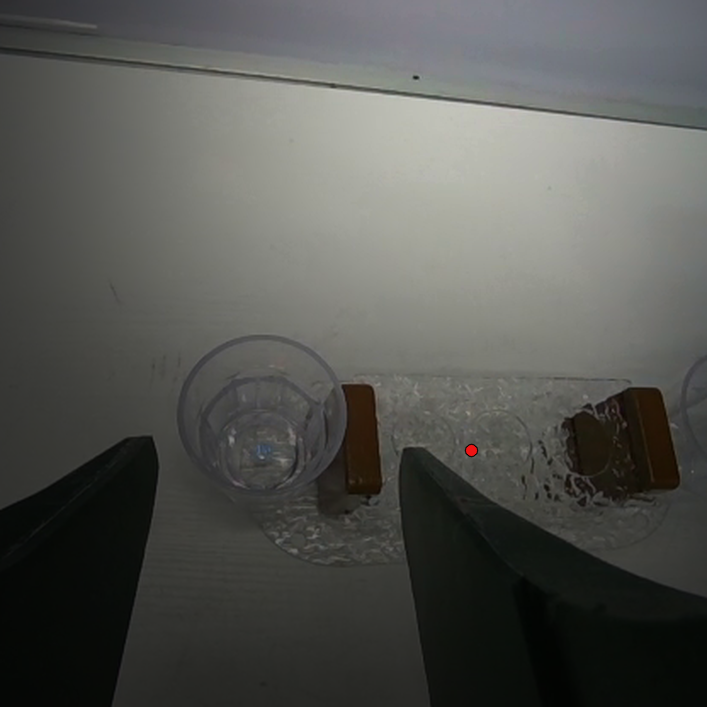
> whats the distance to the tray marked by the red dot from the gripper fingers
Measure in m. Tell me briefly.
The tray marked by the red dot lies roughly 0.31 meters from the fingertips.
